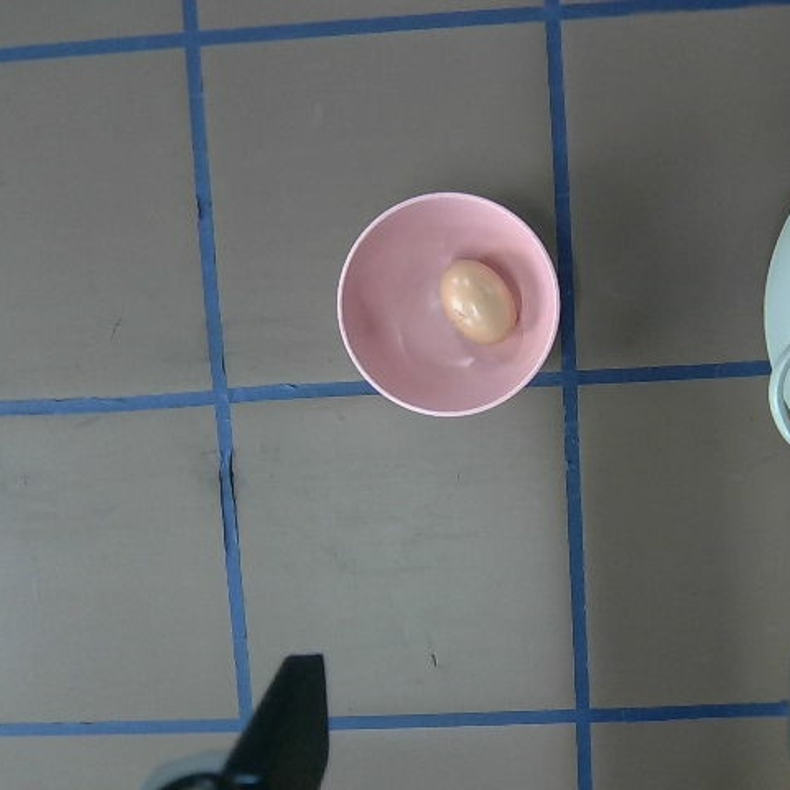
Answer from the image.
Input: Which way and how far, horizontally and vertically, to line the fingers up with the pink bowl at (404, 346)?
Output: left 2.9 in, up 2.1 in
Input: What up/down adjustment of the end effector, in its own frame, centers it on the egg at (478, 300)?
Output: up 3.3 in
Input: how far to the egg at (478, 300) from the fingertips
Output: 13.3 in
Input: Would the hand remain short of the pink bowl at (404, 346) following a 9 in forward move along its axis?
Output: yes
